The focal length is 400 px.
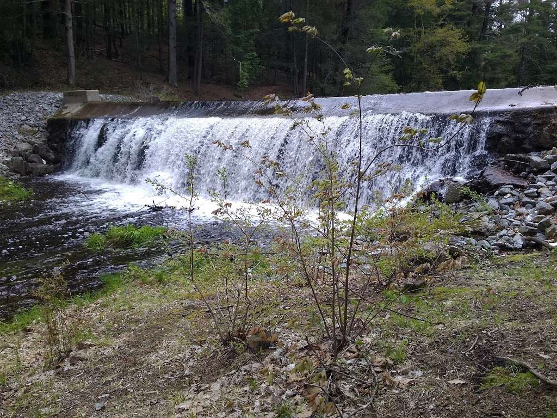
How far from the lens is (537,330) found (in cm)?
247

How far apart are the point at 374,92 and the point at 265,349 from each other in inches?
800

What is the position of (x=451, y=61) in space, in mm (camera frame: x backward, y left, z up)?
(-22016, -9453, 8029)

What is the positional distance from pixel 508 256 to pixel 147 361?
367 cm

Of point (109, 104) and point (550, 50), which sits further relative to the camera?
point (550, 50)

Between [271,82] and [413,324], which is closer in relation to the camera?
[413,324]

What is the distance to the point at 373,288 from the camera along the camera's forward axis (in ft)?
11.4

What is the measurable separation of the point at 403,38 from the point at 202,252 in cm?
2398

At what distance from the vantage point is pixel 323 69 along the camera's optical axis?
74.3ft

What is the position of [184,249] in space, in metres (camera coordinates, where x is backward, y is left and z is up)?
(-6.62, 1.54, -0.66)

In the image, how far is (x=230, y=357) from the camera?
9.68 ft

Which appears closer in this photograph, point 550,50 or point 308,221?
point 308,221

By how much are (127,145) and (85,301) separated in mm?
9322

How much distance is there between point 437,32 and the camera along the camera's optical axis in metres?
22.2

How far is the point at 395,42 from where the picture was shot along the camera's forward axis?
23.0 meters

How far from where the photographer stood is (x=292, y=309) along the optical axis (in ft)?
11.5

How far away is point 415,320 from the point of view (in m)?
2.94

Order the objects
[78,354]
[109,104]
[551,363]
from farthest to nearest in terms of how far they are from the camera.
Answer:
[109,104]
[78,354]
[551,363]

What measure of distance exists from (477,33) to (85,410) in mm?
28475

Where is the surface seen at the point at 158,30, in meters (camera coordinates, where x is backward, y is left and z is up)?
(-26.66, 7.92, 11.77)

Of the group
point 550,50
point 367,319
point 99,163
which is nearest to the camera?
point 367,319

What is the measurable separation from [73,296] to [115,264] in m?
1.10

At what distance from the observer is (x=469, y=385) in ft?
7.10
